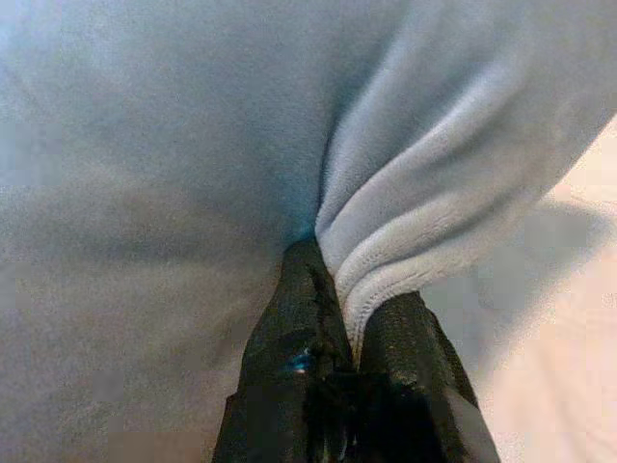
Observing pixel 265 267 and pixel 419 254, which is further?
pixel 265 267

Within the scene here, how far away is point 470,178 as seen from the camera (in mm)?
79

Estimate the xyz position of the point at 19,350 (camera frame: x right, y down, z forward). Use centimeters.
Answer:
(-5.3, 2.3, 7.2)

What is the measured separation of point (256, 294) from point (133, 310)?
28 millimetres

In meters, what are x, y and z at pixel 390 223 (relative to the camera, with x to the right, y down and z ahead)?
(0.017, -0.001, 0.078)

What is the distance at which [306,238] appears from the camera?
9.4cm

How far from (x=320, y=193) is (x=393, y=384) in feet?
0.149

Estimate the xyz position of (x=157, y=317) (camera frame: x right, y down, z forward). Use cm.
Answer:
(-3.2, 1.9, 8.4)

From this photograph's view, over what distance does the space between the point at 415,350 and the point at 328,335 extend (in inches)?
0.57

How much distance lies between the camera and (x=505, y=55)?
0.264ft

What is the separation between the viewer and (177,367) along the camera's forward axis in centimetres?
8.6

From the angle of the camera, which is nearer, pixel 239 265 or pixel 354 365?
pixel 354 365

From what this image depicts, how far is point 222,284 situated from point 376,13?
0.066m

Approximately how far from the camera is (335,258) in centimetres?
8.1

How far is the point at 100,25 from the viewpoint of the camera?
0.251ft

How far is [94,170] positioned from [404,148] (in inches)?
2.49

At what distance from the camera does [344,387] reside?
62 millimetres

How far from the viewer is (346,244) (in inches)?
3.21

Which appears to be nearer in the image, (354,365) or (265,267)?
(354,365)

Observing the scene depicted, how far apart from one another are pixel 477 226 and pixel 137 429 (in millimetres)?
81

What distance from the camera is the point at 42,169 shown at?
0.252 ft
